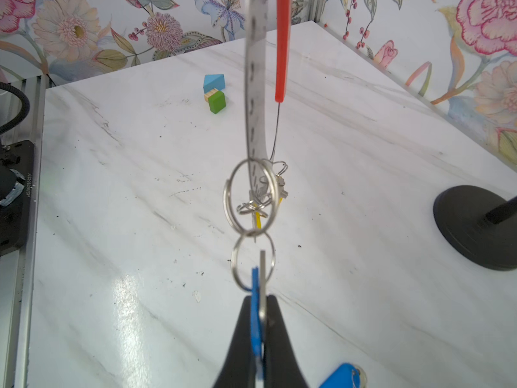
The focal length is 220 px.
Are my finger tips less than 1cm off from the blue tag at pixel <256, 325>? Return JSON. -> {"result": false}
